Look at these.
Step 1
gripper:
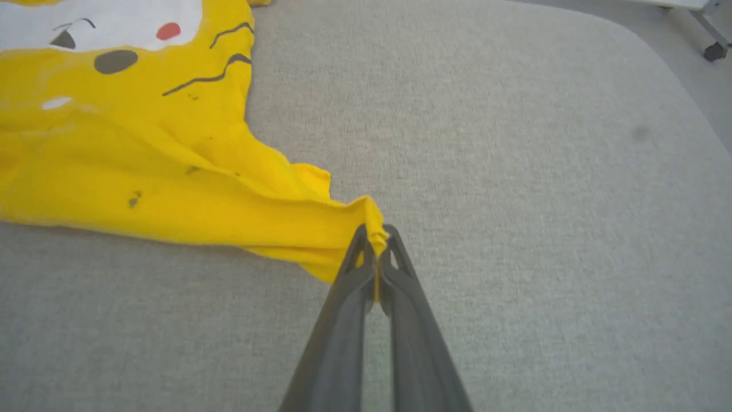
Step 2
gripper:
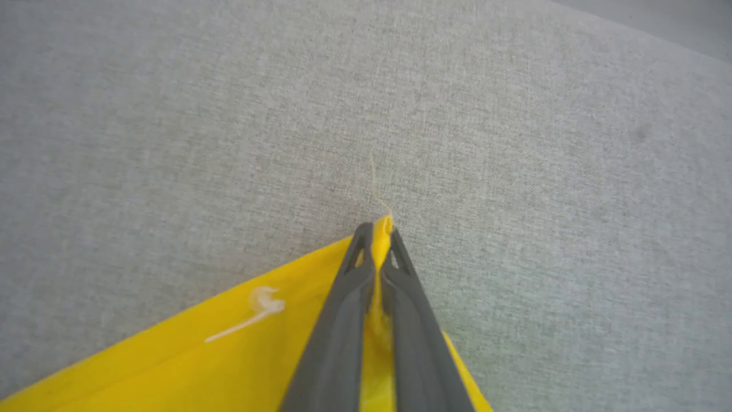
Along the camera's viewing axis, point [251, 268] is 0.101 m out.
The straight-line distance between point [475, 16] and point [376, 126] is 0.085 m.
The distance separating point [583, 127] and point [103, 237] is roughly 0.206 m.
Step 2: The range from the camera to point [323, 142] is 0.114 m.
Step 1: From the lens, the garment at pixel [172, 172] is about 0.153 m away.
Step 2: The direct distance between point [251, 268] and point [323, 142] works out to 0.055 m.
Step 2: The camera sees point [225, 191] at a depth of 0.106 m.
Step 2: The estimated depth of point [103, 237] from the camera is 0.098 m.
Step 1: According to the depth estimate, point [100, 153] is 0.155 m from the camera.
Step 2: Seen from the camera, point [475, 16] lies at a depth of 0.142 m.
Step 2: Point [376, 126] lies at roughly 0.119 m from the camera.
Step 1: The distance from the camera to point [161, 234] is 0.149 m.
